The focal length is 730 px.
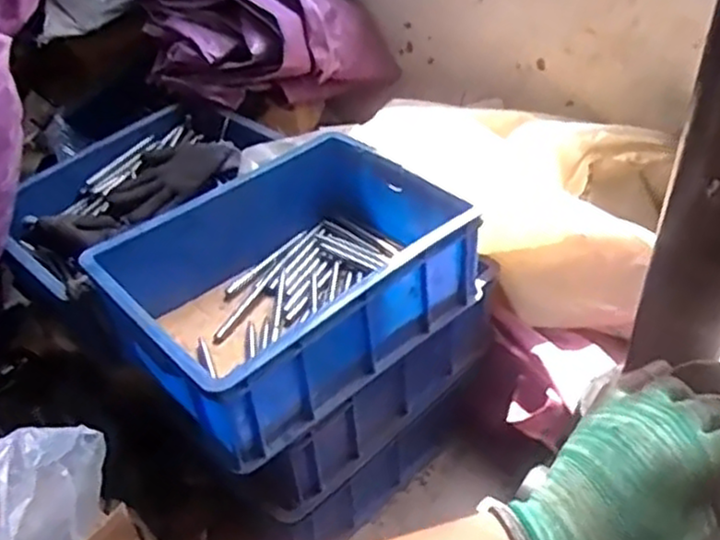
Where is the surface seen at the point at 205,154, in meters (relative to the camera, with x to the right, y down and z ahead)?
(-0.230, -0.171, 1.088)

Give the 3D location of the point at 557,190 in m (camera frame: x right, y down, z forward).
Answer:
(0.290, -0.117, 1.081)

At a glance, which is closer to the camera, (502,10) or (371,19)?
(502,10)

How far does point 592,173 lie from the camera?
1.069m

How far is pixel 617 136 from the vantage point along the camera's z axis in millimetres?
1043

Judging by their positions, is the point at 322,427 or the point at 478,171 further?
the point at 478,171

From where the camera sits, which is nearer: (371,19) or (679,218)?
(679,218)

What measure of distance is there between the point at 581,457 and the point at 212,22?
966 mm

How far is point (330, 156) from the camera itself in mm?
1000

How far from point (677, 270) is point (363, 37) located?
82.1cm

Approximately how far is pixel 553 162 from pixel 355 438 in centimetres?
48.4

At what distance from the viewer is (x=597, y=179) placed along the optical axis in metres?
1.077

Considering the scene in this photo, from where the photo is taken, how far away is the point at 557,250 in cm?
101.4

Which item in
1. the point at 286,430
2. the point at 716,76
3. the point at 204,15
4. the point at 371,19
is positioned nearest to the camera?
the point at 716,76

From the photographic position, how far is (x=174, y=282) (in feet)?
3.073

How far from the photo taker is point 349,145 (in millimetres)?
996

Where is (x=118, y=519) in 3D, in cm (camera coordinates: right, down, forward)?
(-23.5, 24.2, 71.3)

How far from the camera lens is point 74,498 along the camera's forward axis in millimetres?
729

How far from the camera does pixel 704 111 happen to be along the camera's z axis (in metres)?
0.421

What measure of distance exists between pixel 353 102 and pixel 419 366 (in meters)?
0.581

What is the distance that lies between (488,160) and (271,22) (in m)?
0.378

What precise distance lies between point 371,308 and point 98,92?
0.801m

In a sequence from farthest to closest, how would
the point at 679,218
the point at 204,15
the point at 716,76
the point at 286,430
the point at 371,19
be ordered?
the point at 371,19 → the point at 204,15 → the point at 286,430 → the point at 679,218 → the point at 716,76
